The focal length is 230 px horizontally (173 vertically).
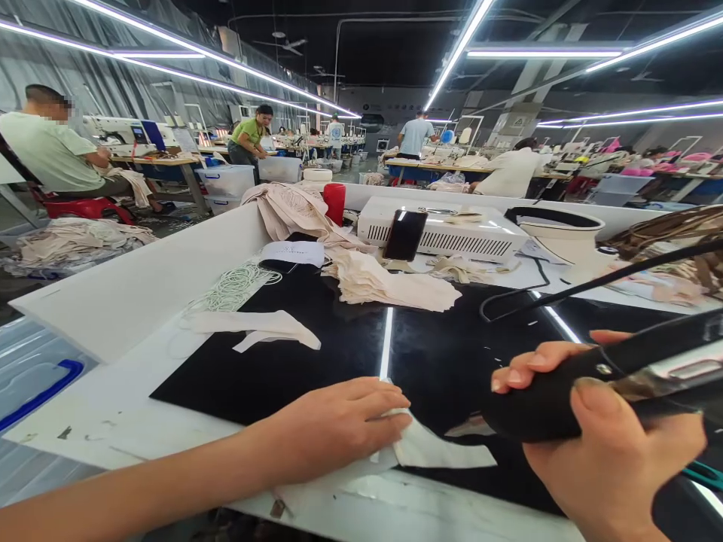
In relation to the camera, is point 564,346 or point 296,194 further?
point 296,194

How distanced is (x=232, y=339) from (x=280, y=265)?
22.0 cm

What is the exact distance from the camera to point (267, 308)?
1.962 ft

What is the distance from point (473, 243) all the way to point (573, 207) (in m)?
0.382

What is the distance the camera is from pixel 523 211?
714 millimetres

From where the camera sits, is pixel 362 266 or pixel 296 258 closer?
pixel 362 266

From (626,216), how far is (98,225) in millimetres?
2144

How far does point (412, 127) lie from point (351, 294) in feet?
14.371

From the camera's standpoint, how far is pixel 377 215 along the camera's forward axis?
61.5 cm

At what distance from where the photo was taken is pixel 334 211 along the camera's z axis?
2.231ft

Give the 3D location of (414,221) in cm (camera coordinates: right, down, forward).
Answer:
(12.2, -15.8, 57.3)

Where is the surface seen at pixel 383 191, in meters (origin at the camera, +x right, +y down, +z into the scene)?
(0.067, -0.346, 0.777)

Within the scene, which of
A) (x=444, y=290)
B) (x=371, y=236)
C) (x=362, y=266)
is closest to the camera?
(x=362, y=266)

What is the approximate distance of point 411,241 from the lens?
1.919 feet

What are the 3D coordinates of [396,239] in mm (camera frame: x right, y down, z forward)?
(80, -101, 581)

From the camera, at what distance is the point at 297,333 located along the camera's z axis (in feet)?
1.081

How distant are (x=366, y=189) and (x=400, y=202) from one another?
0.510 ft

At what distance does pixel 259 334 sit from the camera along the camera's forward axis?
1.066 feet

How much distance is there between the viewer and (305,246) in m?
0.510

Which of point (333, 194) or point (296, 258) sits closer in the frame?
point (296, 258)

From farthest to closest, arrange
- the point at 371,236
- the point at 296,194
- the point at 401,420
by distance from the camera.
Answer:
the point at 371,236
the point at 296,194
the point at 401,420

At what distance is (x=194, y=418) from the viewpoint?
228mm

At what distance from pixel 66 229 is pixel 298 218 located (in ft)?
4.512
